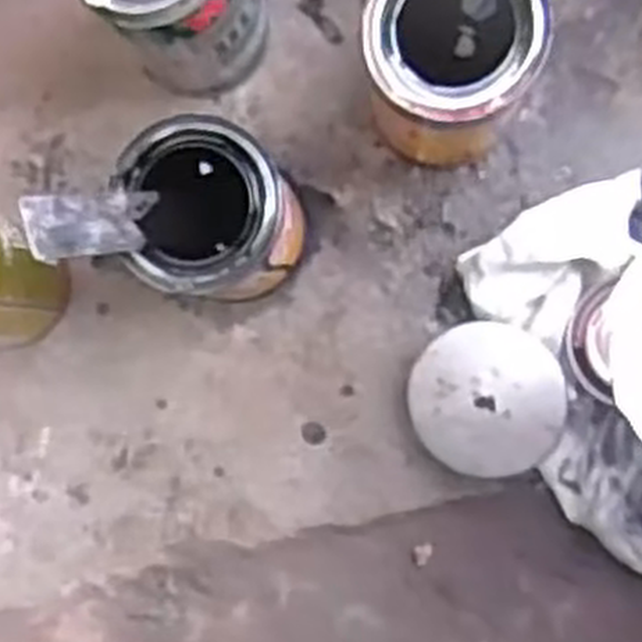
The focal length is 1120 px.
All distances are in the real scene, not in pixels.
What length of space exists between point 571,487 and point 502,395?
6.4 cm

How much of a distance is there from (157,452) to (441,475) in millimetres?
151

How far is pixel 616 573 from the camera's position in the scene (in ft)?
1.92

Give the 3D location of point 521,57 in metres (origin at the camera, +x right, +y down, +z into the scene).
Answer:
(0.080, -0.106, 0.464)

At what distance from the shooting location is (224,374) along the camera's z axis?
58.9 centimetres

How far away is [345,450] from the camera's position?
0.59 metres

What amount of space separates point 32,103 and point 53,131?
19 millimetres

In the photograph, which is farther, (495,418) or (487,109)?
(495,418)

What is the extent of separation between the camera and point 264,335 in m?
0.59

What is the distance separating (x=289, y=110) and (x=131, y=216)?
16.0 centimetres

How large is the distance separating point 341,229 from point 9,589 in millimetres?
266

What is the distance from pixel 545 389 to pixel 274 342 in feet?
0.46

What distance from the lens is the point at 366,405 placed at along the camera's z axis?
58.8 centimetres

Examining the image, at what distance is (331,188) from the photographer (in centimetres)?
59.0

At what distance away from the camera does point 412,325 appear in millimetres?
586

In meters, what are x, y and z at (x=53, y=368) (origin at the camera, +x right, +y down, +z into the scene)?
(-0.145, 0.026, 0.594)

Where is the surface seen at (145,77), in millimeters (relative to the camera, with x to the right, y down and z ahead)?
(-93, -128, 588)

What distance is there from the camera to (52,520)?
598mm

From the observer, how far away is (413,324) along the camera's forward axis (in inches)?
23.08
